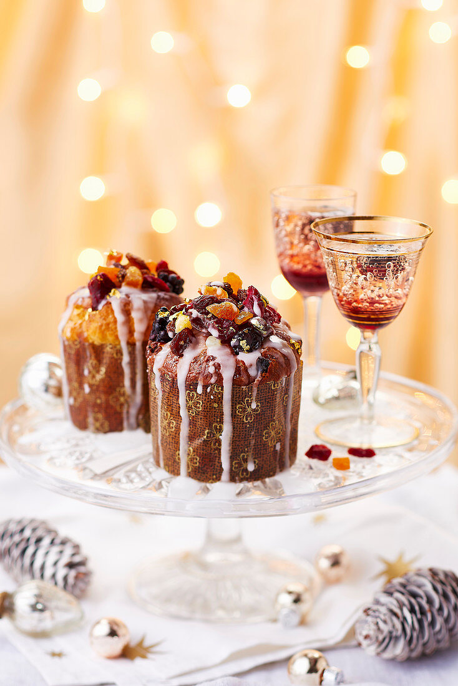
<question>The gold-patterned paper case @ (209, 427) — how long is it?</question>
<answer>7.8 centimetres</answer>
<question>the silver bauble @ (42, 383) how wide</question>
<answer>3.6 centimetres</answer>
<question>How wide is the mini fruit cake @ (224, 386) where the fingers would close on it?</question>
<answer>8.0 centimetres</answer>
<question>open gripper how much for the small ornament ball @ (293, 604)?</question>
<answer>2.1 centimetres</answer>
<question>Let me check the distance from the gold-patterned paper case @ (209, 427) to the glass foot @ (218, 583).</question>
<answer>15.1 centimetres</answer>
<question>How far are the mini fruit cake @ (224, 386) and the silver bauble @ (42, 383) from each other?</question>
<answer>15.2 centimetres</answer>
